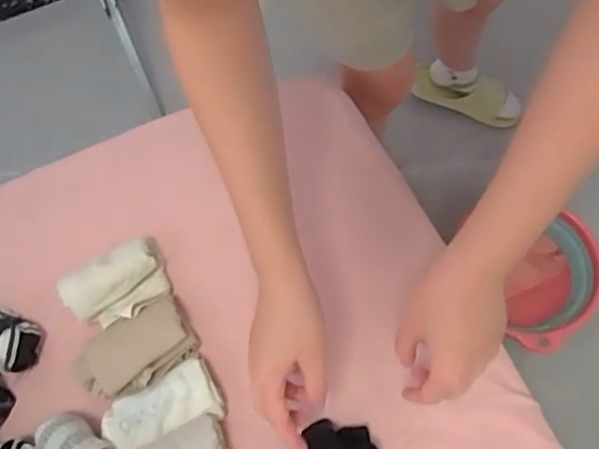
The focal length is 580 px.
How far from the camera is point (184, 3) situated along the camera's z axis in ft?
1.25

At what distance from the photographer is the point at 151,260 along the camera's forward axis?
57.6cm

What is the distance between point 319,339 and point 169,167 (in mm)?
371

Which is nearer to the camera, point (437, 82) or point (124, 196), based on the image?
point (124, 196)

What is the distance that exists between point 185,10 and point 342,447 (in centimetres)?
38.6

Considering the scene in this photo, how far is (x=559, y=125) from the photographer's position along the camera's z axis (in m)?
0.35

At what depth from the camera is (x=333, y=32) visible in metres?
0.72

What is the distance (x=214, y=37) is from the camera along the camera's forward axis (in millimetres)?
398

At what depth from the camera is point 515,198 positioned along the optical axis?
0.38m

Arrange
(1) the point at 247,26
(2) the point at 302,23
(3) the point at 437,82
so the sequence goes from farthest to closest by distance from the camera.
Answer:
(3) the point at 437,82 → (2) the point at 302,23 → (1) the point at 247,26

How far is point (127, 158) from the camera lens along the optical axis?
2.307ft

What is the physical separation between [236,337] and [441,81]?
2.544 feet

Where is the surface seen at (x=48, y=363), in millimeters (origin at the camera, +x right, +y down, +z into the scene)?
(-258, 141, 604)

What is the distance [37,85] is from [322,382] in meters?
1.36

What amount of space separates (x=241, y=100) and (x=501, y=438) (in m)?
0.39

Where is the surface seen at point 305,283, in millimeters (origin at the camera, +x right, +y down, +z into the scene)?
(4, 44, 446)

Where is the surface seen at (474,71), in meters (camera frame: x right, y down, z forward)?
(0.374, -0.329, 1.225)

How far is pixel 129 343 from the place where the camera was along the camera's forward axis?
55.3 centimetres

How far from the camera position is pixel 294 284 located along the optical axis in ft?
1.46

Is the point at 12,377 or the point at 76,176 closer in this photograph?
the point at 12,377

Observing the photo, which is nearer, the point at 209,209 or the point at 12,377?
the point at 12,377

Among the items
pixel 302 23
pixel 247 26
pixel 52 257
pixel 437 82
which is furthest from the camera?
pixel 437 82

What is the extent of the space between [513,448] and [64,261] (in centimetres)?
49.5
